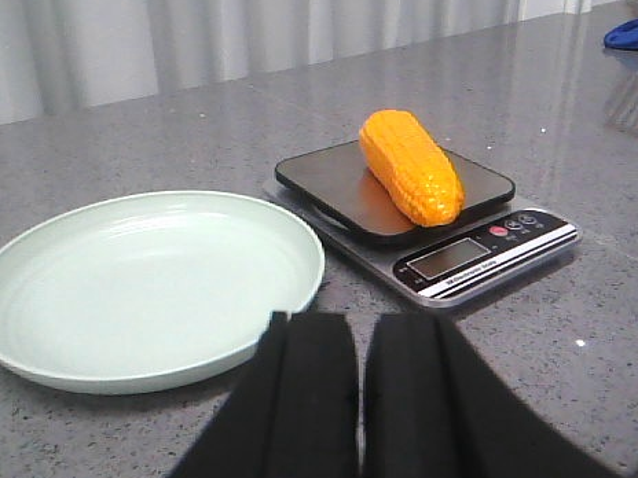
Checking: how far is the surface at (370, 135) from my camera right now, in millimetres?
Its depth is about 478 millimetres.
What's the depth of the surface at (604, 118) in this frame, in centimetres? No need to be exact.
The depth is 68 centimetres.
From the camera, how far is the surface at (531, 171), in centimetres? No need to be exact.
It's 58 centimetres away.
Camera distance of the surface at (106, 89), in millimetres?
The depth is 746 millimetres.
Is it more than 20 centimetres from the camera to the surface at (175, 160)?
yes
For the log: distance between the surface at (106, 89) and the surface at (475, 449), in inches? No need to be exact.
The distance is about 29 inches.
